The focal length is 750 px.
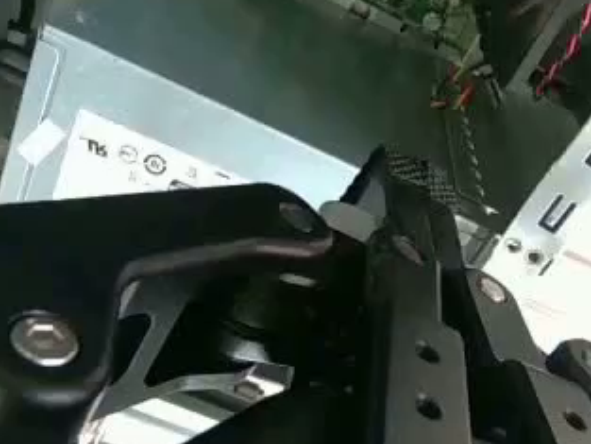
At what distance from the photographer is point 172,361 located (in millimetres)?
105

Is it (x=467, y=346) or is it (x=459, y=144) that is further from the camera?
(x=459, y=144)

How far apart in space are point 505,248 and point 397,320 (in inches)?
4.83

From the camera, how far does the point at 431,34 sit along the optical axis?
33.5cm

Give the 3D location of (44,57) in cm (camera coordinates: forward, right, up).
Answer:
(21.0, -6.8, 4.5)

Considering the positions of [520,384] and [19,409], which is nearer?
[19,409]

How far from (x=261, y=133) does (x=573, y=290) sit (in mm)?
274

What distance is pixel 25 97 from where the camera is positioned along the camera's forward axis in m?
0.217

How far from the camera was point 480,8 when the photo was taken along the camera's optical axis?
309 millimetres

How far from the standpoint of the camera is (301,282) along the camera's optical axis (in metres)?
0.111

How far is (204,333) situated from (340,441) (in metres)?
0.031

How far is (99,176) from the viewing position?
228 mm

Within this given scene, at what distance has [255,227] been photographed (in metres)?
0.108

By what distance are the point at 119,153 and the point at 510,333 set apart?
0.142m

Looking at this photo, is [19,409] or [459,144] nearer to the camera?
[19,409]

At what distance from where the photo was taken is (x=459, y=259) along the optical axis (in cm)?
13.4

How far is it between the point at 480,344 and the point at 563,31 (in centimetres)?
11.0

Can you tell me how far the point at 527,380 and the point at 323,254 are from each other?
34 millimetres

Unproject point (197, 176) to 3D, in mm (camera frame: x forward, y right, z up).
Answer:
(224, -29, 13)

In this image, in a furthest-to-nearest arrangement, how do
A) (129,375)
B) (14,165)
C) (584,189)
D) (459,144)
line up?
(459,144)
(14,165)
(584,189)
(129,375)

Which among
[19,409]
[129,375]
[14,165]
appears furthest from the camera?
[14,165]

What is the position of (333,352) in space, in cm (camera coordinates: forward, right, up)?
(11.3, 0.6, -2.0)

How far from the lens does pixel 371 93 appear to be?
268 millimetres
